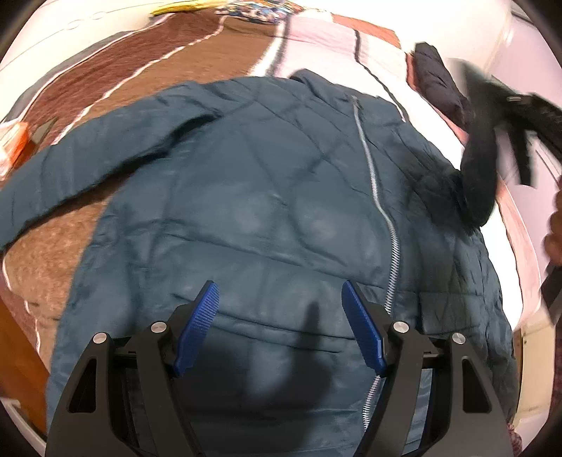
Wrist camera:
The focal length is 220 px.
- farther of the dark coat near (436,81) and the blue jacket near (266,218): The dark coat.
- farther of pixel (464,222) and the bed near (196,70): The bed near (196,70).
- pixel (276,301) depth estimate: 13.5 cm.
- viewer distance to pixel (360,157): 25.6 cm.
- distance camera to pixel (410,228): 20.4 cm.
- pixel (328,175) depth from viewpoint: 21.0 cm.
